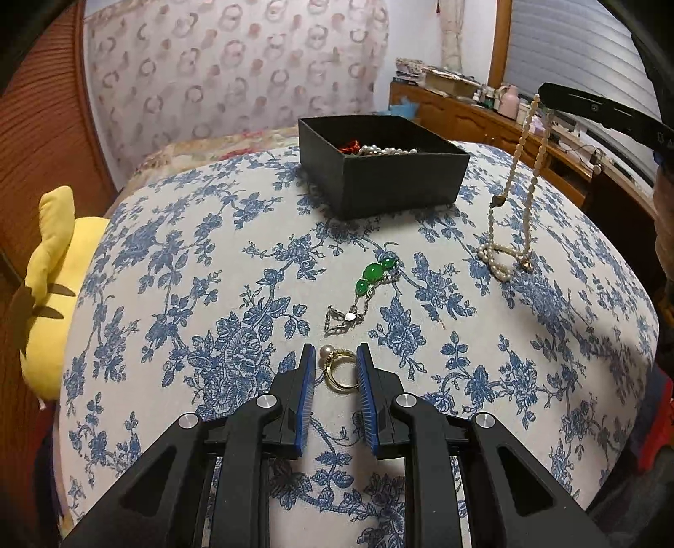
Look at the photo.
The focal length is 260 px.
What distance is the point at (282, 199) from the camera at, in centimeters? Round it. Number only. 23
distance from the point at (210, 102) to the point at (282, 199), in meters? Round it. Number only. 1.93
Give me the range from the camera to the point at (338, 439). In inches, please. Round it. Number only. 4
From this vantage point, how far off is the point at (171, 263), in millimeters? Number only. 172
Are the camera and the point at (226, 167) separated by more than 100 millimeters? Yes
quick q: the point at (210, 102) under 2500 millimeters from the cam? Yes
